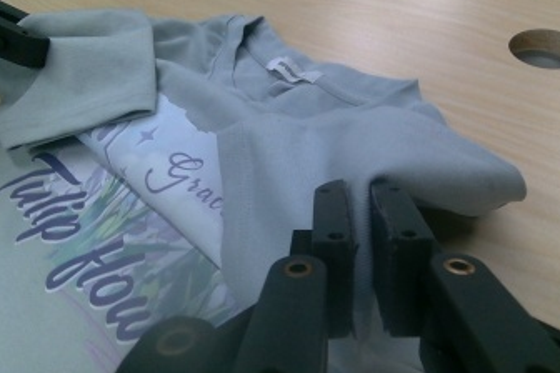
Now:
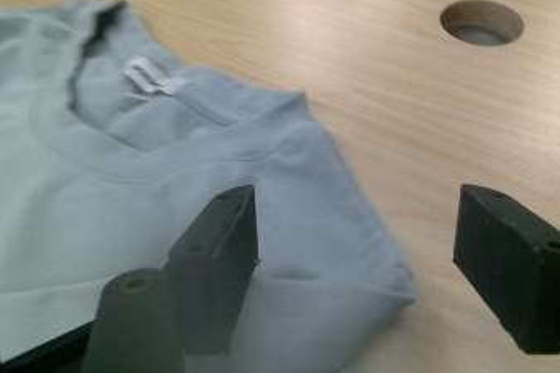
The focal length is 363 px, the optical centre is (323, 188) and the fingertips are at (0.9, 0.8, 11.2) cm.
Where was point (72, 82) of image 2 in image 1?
[232, 77]
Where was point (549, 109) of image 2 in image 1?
out of view
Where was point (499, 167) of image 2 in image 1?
out of view
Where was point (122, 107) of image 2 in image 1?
[272, 93]
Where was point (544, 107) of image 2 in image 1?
out of view
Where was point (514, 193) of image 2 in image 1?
out of view
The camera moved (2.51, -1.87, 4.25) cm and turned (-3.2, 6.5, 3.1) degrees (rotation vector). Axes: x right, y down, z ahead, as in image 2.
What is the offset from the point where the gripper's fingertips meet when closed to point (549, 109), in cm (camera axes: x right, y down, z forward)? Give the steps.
Match in image 1: out of view, so can't triangulate
Depth by eye ≈ 17.8 cm
Right of the camera ≈ 11.2 cm
Down from the camera ≈ -4.0 cm
From the fingertips = (right, down, depth) - fingertips = (11.2, -4.0, 17.8) - (0.9, 0.8, 11.2) = (10.3, -4.8, 6.6) cm
Between the fingers? no
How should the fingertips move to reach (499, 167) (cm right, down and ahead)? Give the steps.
Match in image 1: out of view, so can't triangulate
Depth by eye ≈ 15.9 cm
Right of the camera = (x - centre x) × depth / focal length = (499 - 323) × 15.9 / 363 = 7.7 cm
Down from the camera = (y - centre y) × depth / focal length = (167 - 188) × 15.9 / 363 = -0.9 cm
From the fingertips = (right, down, depth) - fingertips = (7.7, -0.9, 15.9) - (0.9, 0.8, 11.2) = (6.8, -1.7, 4.7) cm
Between the fingers? no
